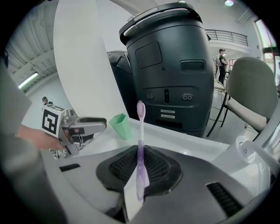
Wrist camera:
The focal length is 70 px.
Question: Tell me the distance between the camera and the green cup at column 121, row 126. [centimetres]
Answer: 21.4

Question: Tell me the distance between the camera and the point at column 155, row 141. [centimetres]
Answer: 22.1

Question: Tell me the distance between the camera and the point at column 188, row 74. [centimetres]
Answer: 25.5

Question: Tell me the distance between the camera and the point at column 153, row 59. [centimetres]
Answer: 29.9

Question: Tell me the distance between the camera and the point at column 119, row 88. [centimetres]
Answer: 62.5

Question: Tell me the distance between the camera and the point at column 132, row 131. [centimetres]
Answer: 28.8

